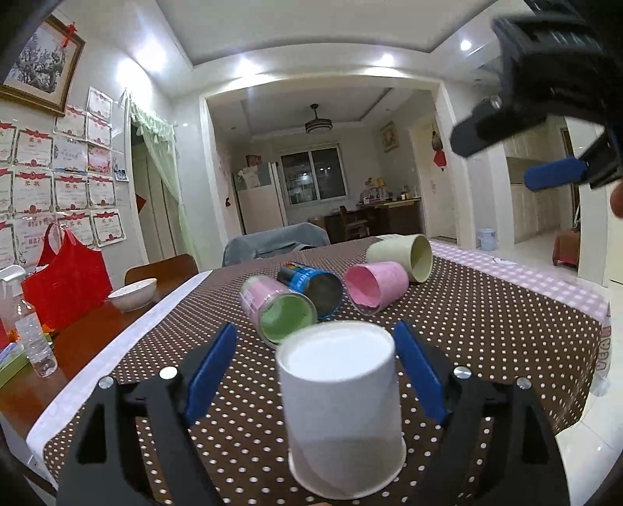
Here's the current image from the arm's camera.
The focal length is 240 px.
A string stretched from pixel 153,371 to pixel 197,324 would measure 13.8 cm.
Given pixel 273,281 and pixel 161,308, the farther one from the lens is pixel 161,308.
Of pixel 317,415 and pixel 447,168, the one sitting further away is pixel 447,168.
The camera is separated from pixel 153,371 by 23.1 cm.
